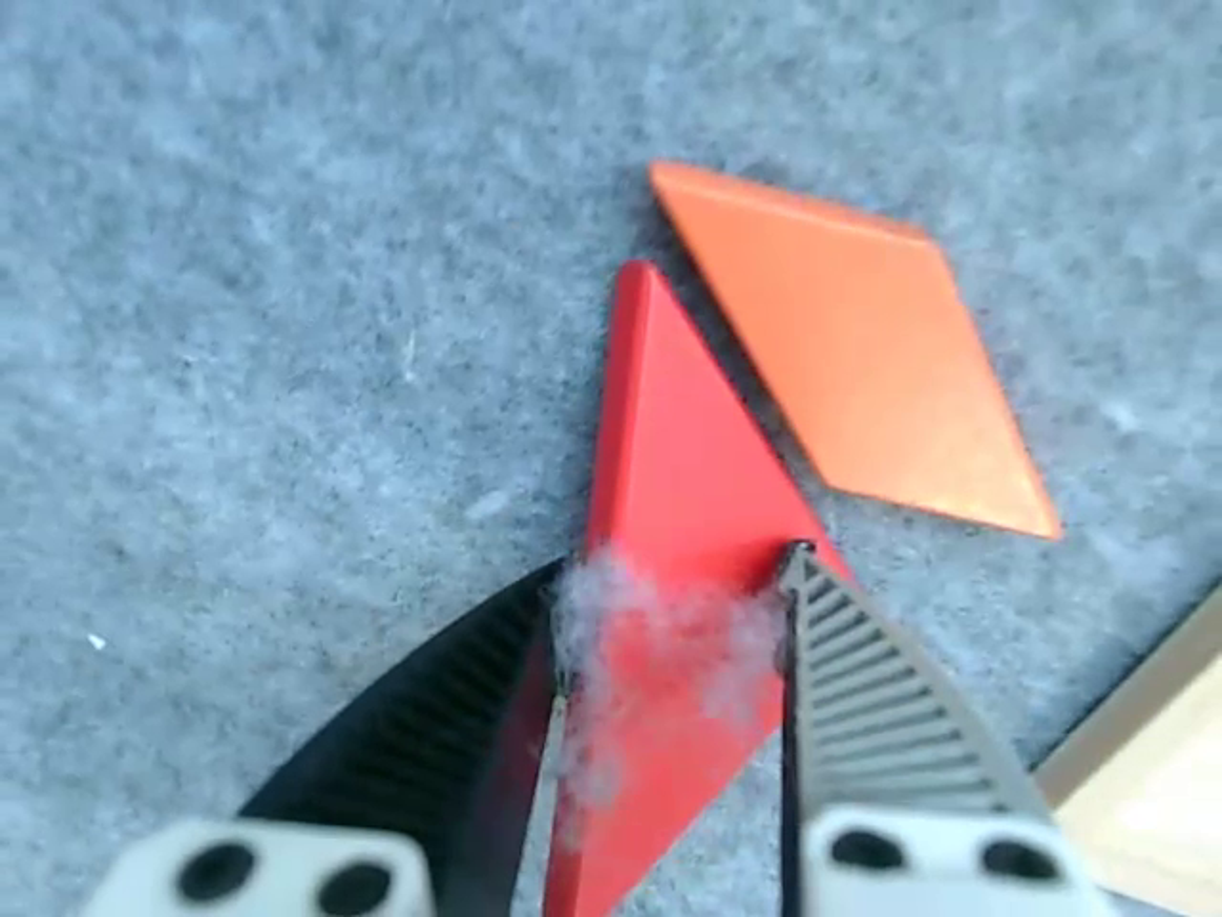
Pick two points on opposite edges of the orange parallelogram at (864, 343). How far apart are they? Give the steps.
Real span ≈ 2.5 cm
Edge pixels: (774, 397), (957, 290)
Span in pixels = sqrt((957 - 774)^2 + (397 - 290)^2) = 212 px
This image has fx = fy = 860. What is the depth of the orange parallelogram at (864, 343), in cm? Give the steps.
Distance from the camera = focal length * real span / span in pixels = 860 * 2.5 / 212 = 10.1 cm
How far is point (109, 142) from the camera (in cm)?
9.7
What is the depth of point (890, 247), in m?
0.099
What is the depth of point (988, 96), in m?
0.090
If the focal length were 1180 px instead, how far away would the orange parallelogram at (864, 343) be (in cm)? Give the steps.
Distance from the camera = focal length * real span / span in pixels = 1180 * 2.5 / 212 = 13.9 cm
